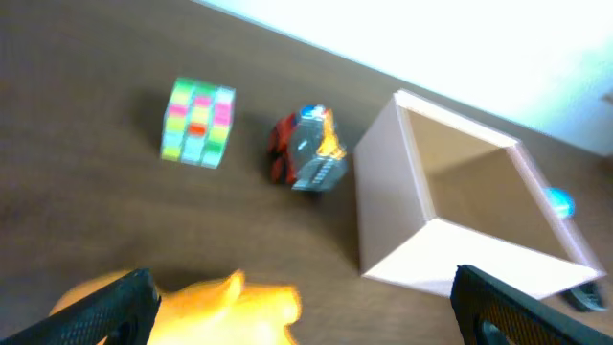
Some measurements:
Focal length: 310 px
Alignment to the yellow toy animal at (224, 311), two components please: lateral and vertical. Measure in mm. Use signs: + is right and down. Answer: [-46, 73]
Alignment to the multicoloured puzzle cube, two components please: lateral and vertical. Measure in mm. Positive means right and down. Answer: [-99, -2]
How far should the end effector advance along its axis to be level with the multicoloured puzzle cube? Measure in mm. Answer: 216
Would the gripper still be short of the yellow toy animal at (224, 311) after advancing 30 millimetres in the direction it points? True or false? Answer: True.
